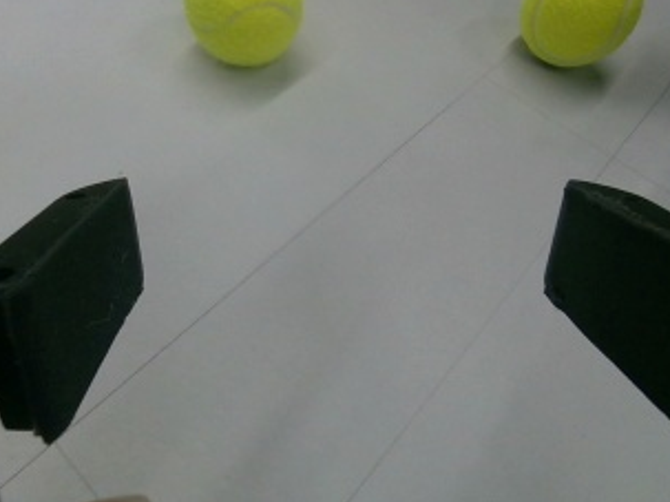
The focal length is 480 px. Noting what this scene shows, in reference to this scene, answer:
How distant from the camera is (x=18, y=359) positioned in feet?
0.206

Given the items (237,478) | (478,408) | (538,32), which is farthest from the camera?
(538,32)

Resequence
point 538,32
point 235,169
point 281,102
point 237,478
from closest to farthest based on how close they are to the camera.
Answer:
point 237,478, point 235,169, point 281,102, point 538,32

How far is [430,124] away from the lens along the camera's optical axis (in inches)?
11.14

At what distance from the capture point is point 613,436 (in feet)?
0.672

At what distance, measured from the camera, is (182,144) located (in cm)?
24.9

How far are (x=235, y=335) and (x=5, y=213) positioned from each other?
12.3cm

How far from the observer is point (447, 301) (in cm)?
22.5

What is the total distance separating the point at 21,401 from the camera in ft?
0.213

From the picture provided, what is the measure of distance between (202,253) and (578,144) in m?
0.230

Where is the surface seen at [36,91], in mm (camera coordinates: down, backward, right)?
(-88, -254, -164)

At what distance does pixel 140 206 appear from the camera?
0.226 m

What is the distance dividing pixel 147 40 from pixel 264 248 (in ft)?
0.538

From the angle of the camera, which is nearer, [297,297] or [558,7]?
[297,297]

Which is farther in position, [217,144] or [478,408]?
[217,144]

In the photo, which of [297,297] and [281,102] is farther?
[281,102]

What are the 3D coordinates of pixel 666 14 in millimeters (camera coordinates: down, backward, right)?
(-186, -384, 260)

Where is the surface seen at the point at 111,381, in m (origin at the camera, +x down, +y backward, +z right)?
(0.051, -0.184, -0.087)

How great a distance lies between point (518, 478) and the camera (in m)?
0.190

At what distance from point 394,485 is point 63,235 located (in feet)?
0.512

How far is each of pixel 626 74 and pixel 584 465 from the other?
0.271 metres

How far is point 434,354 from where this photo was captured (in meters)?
0.211

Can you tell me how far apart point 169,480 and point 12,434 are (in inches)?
2.36
